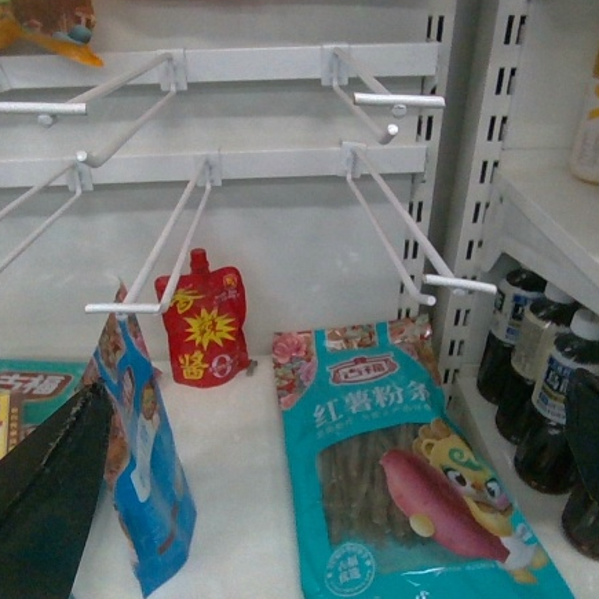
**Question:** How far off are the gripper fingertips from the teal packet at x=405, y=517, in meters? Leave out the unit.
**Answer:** 0.406

